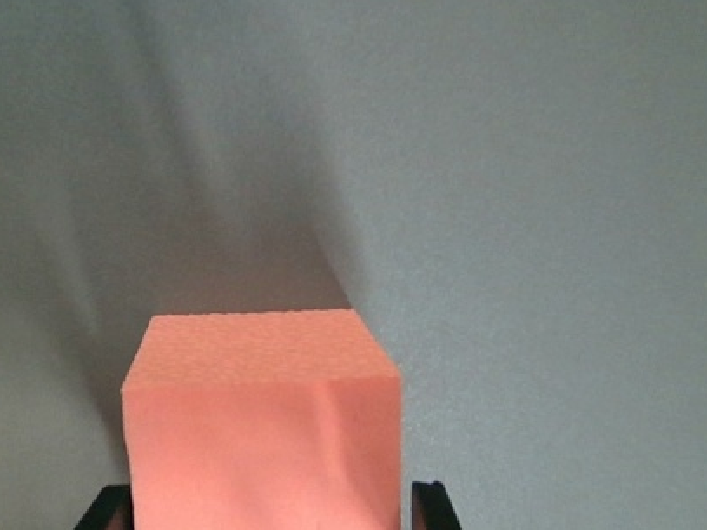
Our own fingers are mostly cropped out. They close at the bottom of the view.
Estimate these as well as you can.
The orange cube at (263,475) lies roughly 2.8 centimeters from the fingertips.
